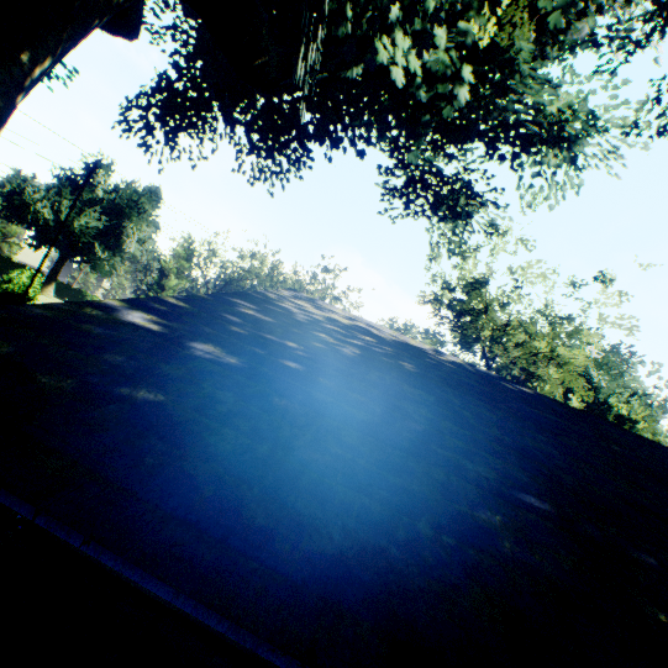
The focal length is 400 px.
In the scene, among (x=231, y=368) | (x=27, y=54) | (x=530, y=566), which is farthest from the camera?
(x=27, y=54)

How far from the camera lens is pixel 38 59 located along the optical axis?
845cm

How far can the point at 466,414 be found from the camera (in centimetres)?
415

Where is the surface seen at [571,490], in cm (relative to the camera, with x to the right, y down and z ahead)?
(190, 127, 319)

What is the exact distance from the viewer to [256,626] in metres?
1.12

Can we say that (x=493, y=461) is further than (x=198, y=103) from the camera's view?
No

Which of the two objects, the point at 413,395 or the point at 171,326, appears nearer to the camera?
the point at 171,326

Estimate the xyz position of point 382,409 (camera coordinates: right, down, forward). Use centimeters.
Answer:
(40, 64, 332)

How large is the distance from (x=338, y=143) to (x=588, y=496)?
16544 millimetres

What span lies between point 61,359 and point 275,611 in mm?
1756

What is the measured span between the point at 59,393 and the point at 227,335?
1855 millimetres

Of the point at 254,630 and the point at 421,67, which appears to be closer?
the point at 254,630

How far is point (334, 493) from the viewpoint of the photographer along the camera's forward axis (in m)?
1.91

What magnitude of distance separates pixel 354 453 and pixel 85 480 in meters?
1.44

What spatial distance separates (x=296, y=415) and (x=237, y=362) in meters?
0.78

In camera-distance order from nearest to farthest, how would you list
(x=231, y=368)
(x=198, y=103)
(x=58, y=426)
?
(x=58, y=426)
(x=231, y=368)
(x=198, y=103)

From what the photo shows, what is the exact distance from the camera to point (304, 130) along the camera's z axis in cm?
1664

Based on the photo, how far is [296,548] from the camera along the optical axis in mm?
1470

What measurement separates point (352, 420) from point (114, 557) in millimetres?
1805

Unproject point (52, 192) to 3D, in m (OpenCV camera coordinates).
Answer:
(-45.20, -22.68, 63.05)

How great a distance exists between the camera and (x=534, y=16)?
702 inches

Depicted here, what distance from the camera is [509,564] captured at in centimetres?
190

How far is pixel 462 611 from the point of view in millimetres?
1491
